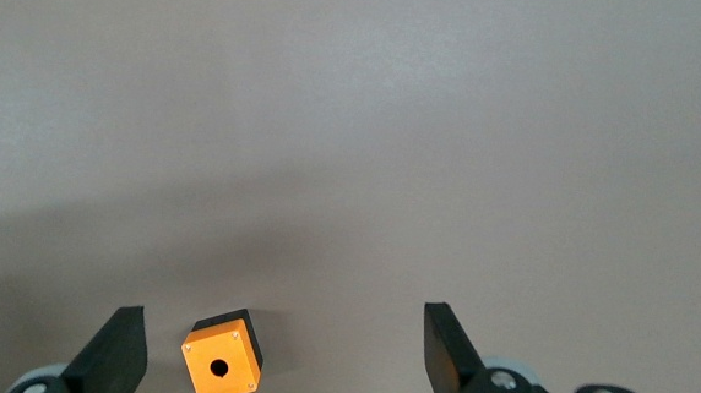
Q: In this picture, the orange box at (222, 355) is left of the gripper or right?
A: left
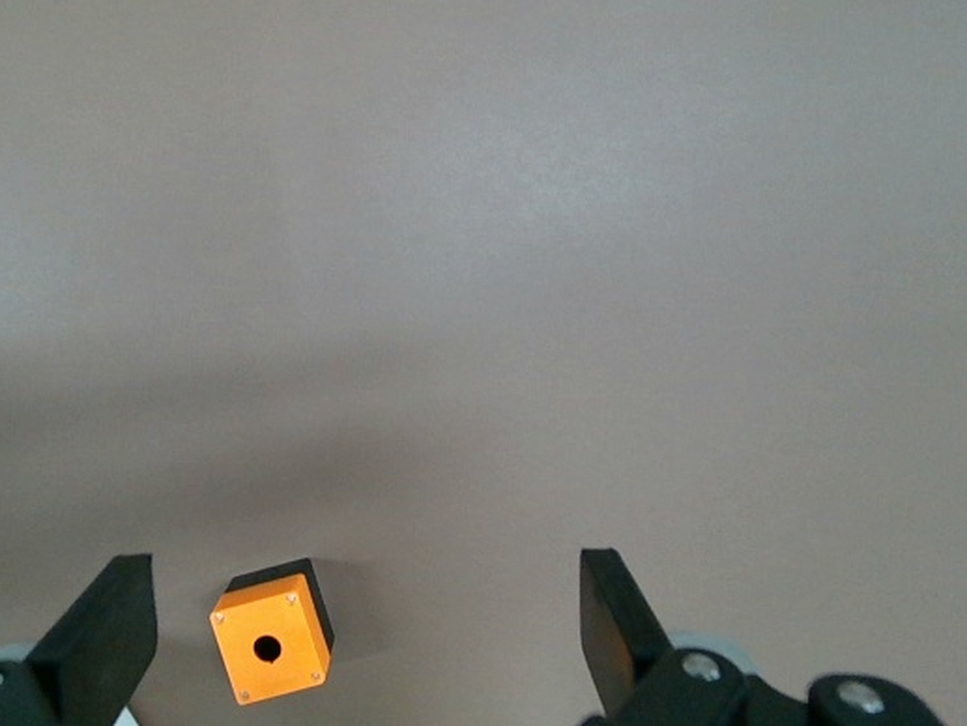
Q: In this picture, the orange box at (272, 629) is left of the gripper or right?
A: left
